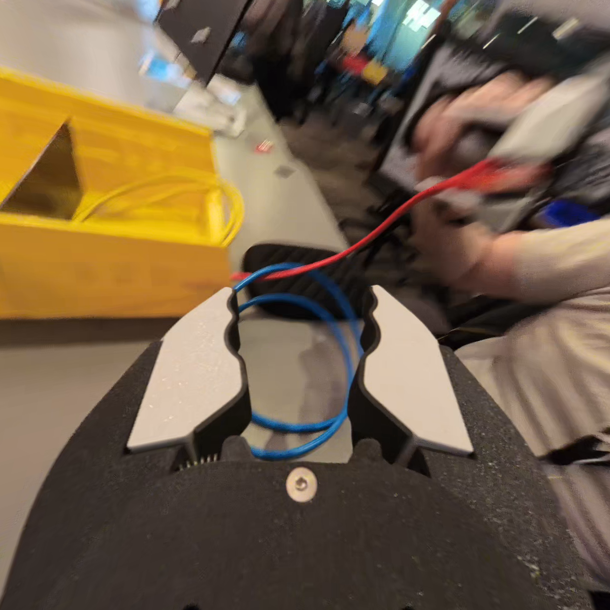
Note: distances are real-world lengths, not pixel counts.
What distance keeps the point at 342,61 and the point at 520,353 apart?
471.8 cm

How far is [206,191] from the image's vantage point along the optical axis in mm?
331

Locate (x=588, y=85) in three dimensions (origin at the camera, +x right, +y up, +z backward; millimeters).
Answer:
(125, 96, -112)

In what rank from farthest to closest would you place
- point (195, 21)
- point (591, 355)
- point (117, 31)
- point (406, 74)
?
1. point (406, 74)
2. point (117, 31)
3. point (195, 21)
4. point (591, 355)

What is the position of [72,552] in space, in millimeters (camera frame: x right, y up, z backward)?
(-39, -42, -43)

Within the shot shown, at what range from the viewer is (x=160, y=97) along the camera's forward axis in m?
0.672

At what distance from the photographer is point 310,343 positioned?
0.943 ft

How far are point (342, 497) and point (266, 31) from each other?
6.918 feet

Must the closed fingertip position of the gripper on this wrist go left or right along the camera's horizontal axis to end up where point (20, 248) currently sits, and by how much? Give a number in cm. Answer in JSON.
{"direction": "left", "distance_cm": 16.7}

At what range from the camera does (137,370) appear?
0.255 feet

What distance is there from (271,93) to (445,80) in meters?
1.540

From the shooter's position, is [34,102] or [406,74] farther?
[406,74]

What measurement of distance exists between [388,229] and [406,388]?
5.375 feet

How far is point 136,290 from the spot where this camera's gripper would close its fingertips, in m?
0.149

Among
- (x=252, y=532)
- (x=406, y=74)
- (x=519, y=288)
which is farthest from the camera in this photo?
(x=406, y=74)

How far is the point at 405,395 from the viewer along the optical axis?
0.072m

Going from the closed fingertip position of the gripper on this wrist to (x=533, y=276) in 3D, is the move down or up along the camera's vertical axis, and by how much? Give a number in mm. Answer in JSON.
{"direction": "up", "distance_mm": 31}

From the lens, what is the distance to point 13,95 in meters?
0.237

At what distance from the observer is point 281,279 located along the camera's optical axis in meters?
0.310

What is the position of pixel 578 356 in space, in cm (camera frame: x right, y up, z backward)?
(30.9, -5.8, -28.9)

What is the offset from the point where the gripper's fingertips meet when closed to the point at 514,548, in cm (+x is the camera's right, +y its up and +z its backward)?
(3.8, -5.1, 9.9)

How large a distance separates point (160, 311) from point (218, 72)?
122.7 cm

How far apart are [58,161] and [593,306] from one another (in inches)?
23.34

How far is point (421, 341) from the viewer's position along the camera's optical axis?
9.1 centimetres

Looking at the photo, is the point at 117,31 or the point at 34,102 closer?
the point at 34,102

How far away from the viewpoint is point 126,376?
7.5 centimetres
